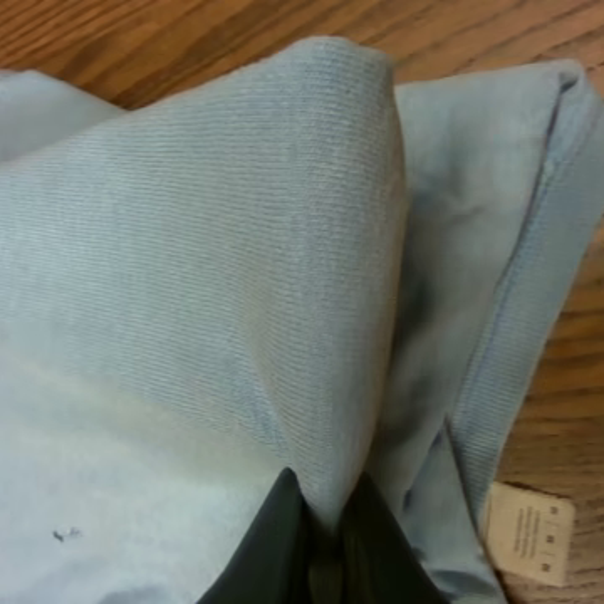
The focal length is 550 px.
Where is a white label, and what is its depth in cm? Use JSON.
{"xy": [527, 522], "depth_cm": 16.1}
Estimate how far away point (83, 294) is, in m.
0.132
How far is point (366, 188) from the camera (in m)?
0.093
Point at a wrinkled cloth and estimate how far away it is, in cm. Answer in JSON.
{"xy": [215, 287], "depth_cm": 11.4}
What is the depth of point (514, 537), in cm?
16.3
